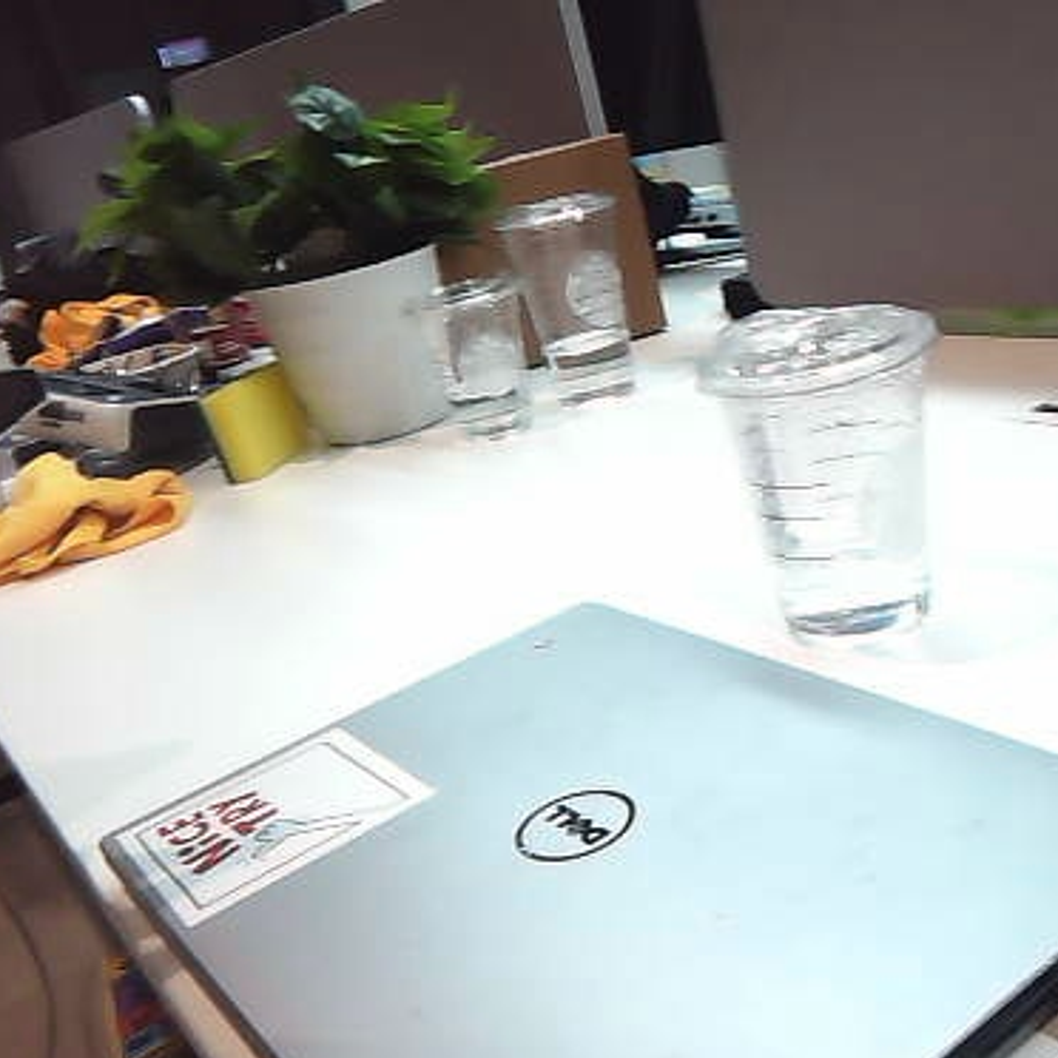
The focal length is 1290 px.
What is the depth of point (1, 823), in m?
2.348
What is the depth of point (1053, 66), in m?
0.809
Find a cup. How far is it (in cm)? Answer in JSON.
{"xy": [817, 385], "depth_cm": 47.3}
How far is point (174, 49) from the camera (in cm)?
342.1
